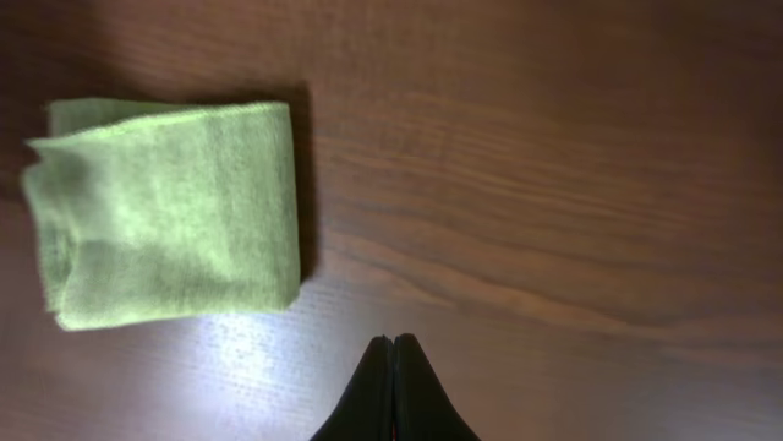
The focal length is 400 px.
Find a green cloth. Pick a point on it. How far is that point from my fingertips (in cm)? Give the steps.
Where the fingertips would meet: pixel (387, 364), depth ≈ 9.5 cm
Green cloth: pixel (159, 183), depth ≈ 22.2 cm
Ahead = object depth - fingertip depth = 22.2 - 9.5 = 12.7 cm
Right of the fingertips ≈ -12.8 cm
Down from the fingertips ≈ -5.5 cm
Total distance = √(ahead² + right² + down²) = √(12.7² + (-12.8)² + (-5.5)²) = 18.9 cm
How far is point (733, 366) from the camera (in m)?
0.261
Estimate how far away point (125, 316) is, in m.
0.217
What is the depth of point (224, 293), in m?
0.221
